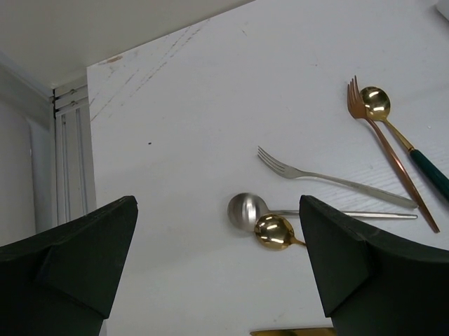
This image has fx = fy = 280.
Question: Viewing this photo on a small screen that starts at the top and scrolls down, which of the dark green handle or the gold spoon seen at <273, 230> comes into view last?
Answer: The gold spoon.

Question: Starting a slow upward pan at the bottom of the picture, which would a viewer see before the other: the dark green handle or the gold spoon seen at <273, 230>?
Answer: The gold spoon.

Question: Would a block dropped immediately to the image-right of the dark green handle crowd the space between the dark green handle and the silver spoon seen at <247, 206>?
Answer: No.

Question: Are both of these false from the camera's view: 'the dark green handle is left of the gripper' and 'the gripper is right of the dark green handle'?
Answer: Yes.

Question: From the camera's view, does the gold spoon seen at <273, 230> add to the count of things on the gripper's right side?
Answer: Yes.

